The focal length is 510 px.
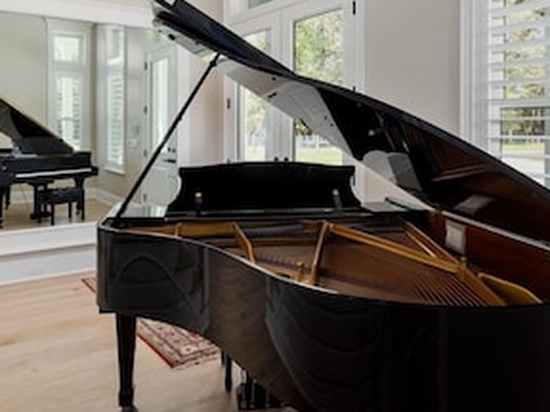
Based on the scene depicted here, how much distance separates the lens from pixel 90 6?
408 centimetres

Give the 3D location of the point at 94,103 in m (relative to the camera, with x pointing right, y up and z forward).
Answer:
(-1.67, 0.96, 4.59)

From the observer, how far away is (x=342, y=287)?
1886 mm

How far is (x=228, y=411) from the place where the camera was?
2.39m

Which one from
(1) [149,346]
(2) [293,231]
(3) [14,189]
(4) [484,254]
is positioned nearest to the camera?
(4) [484,254]

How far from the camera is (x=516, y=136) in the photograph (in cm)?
254

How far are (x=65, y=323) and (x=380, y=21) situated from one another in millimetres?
2761

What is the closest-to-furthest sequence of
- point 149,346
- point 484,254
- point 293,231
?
1. point 484,254
2. point 293,231
3. point 149,346

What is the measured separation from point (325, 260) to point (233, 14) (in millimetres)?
3303

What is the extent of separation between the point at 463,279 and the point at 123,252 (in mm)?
1226

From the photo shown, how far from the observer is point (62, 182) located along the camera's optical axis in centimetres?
440

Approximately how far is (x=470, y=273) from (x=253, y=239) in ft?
2.93

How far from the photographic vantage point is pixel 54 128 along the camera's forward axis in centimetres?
440

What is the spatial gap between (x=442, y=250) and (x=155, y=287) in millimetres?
1071

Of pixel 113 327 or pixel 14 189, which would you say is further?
pixel 14 189

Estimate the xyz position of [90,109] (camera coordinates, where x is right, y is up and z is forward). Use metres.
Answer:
(-1.70, 0.91, 4.59)

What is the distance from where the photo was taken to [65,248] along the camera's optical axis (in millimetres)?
4361

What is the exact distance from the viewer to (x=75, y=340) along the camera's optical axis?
3076 mm

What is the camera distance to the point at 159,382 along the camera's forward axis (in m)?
2.62

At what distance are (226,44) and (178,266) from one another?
0.81 meters

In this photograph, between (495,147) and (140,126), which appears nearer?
(495,147)

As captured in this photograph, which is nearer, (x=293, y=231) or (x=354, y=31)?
(x=293, y=231)

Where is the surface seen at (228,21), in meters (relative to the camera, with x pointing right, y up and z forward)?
(-0.45, 1.76, 4.64)
